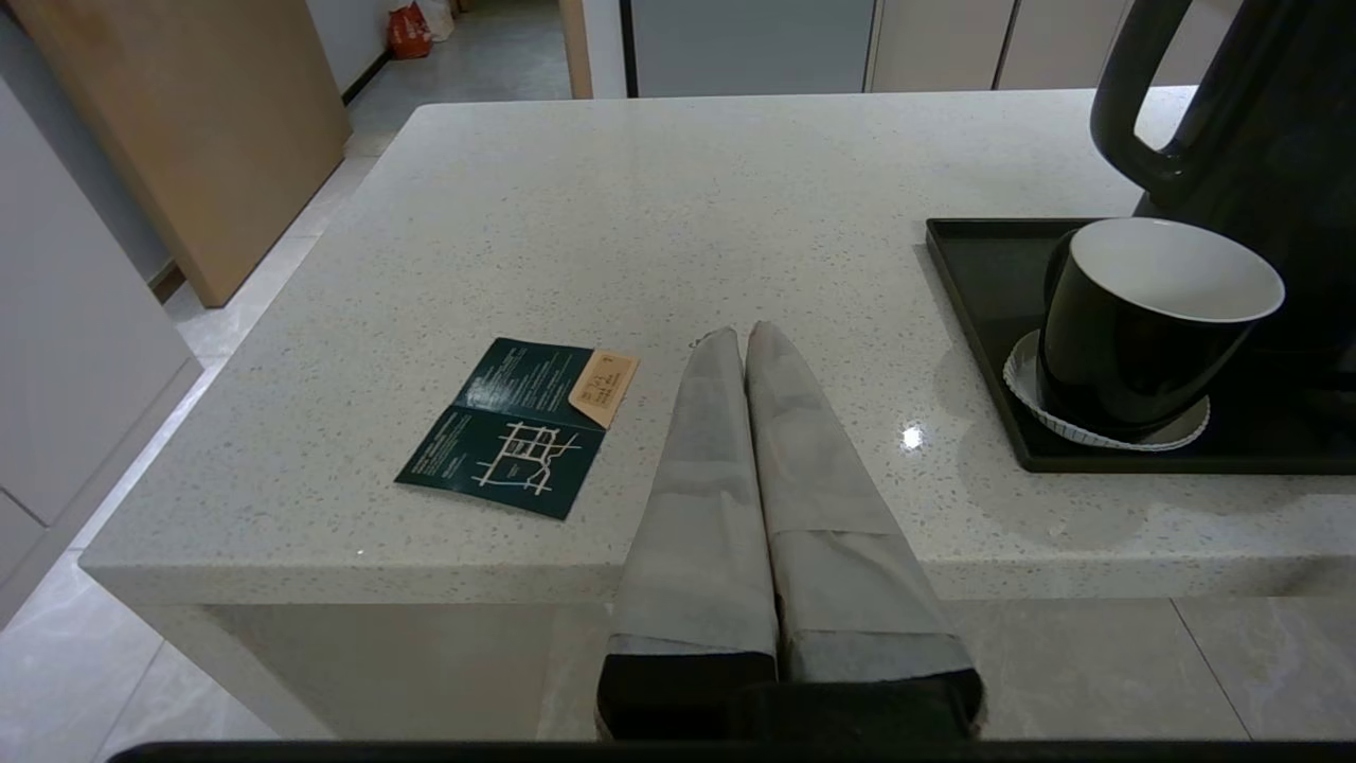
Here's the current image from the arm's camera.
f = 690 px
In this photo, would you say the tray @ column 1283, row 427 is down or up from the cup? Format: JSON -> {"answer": "down"}
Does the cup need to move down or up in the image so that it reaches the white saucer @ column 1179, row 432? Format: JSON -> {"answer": "down"}
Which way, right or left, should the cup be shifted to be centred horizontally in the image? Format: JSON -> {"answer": "left"}
